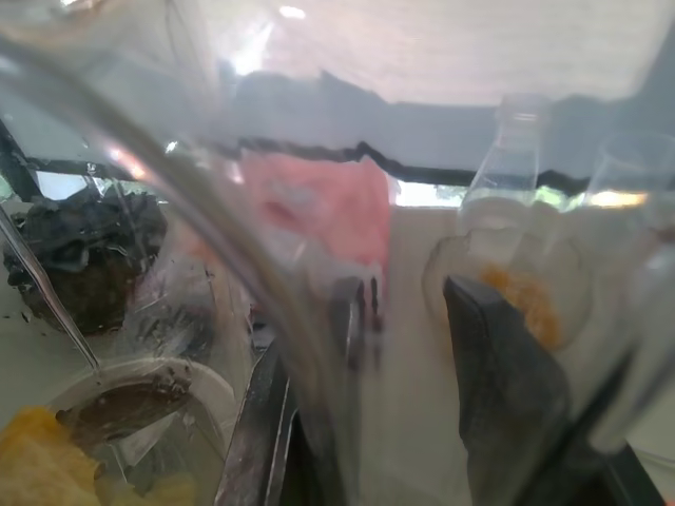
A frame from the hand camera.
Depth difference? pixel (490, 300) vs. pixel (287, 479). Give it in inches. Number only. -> 0.9
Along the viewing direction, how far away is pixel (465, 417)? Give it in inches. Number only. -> 2.7
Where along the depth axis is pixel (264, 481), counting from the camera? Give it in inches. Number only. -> 2.2
